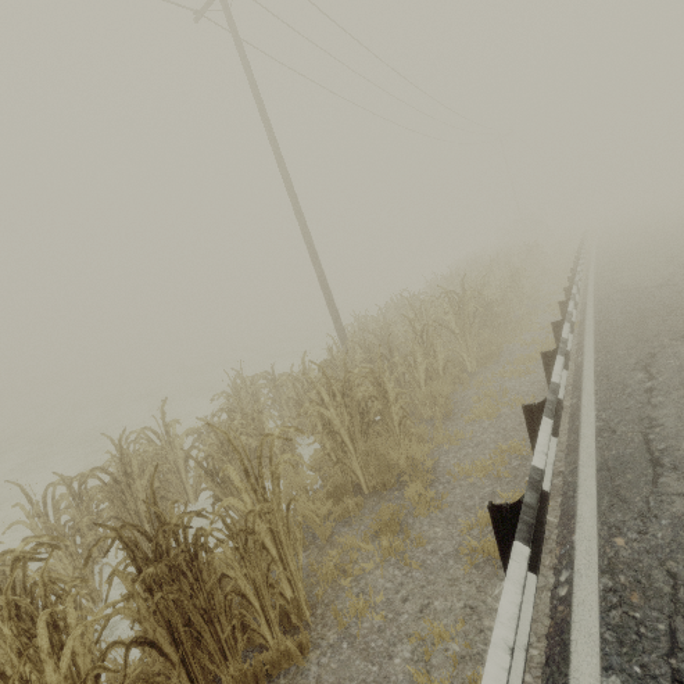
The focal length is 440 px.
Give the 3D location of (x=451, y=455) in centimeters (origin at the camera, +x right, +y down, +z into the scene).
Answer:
(154, 162, 628)

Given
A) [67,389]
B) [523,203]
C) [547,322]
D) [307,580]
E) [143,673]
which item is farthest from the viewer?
[523,203]

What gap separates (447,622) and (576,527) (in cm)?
143

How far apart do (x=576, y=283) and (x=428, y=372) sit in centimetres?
604

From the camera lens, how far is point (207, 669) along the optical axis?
3.26 metres

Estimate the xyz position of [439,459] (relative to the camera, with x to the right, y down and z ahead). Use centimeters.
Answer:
(136, 167, 626)

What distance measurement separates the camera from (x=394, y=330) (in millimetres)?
11437

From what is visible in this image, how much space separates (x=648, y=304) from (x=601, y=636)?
9.70 metres

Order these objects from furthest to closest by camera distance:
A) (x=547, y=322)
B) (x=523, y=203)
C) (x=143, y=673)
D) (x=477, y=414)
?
(x=523, y=203) → (x=547, y=322) → (x=477, y=414) → (x=143, y=673)

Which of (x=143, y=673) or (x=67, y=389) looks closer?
(x=143, y=673)

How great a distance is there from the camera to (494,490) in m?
5.13

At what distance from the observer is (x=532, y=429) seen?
4890mm

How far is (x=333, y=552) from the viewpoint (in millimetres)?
4756

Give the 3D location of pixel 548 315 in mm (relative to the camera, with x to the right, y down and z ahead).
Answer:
(6162, -763, 13391)

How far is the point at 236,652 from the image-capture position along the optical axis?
3.37 m

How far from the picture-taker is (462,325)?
9.80 m

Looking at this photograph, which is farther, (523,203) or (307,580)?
(523,203)

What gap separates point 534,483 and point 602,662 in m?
1.09

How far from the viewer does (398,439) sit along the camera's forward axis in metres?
6.09

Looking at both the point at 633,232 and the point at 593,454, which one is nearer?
the point at 593,454

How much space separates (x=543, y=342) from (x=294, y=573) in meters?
8.90
